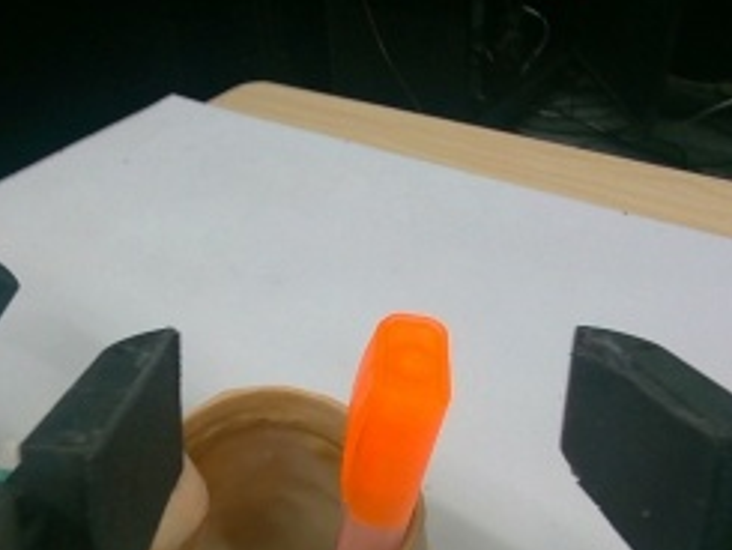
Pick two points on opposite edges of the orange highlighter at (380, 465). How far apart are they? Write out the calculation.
Actual size: about 1.5 cm
Endpoints: (343, 457), (421, 474)
Size in the image = sqrt((421 - 343)^2 + (474 - 457)^2) = 80 px
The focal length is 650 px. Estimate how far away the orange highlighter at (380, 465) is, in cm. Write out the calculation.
Distance from the camera = focal length * actual size / size in the image = 650 * 1.5 / 80 = 12.2 cm
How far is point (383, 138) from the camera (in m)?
0.505
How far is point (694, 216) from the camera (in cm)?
37.9
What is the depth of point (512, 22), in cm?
167.5
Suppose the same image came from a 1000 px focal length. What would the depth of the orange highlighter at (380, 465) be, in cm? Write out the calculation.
Distance from the camera = focal length * actual size / size in the image = 1000 * 1.5 / 80 = 18.8 cm
